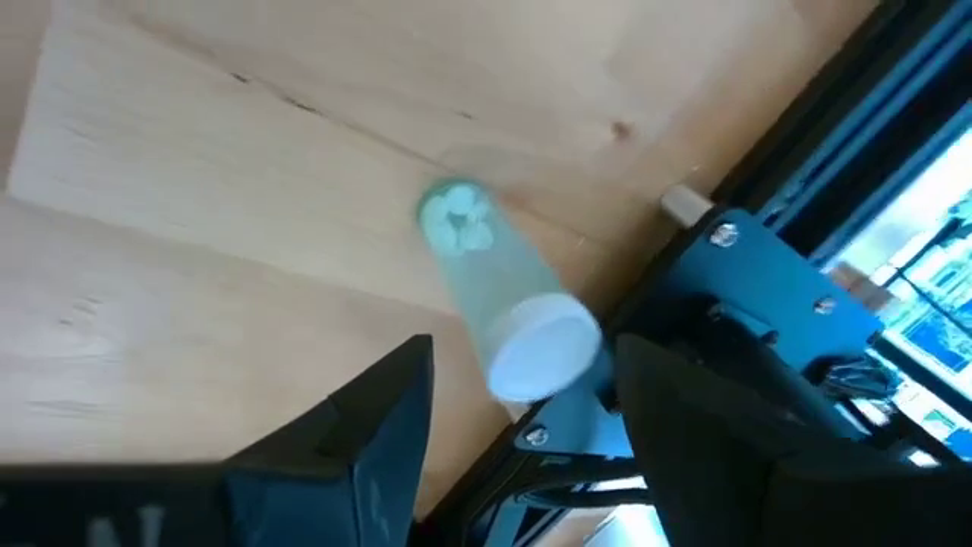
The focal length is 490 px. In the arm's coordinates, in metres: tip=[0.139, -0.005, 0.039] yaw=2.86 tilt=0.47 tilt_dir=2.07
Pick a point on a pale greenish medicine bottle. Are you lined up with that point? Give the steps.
Pale greenish medicine bottle: at (535, 331)
Where the gripper would land: (533, 356)
Error right in the image ≈ -0.001 m
Error up in the image ≈ 0.010 m
Image right, in the arm's axes = (cos(yaw), sin(yaw)) = (cos(2.86), sin(2.86)) = (-0.961, 0.278)
Image up, in the arm's axes = (-sin(yaw), cos(yaw)) = (-0.278, -0.961)
Move = error right × image right + error up × image up = -0.001 × (-0.961, 0.278) + 0.010 × (-0.278, -0.961) = (-0.002, -0.010) m
Goal = tip + move = (0.139, -0.005) + (-0.002, -0.010) = (0.137, -0.015) m
Distance to move = √((-0.002)² + (-0.010)²) = 0.010 m
Lined up (within 0.02 m)? 0.010 < 0.02, so yes
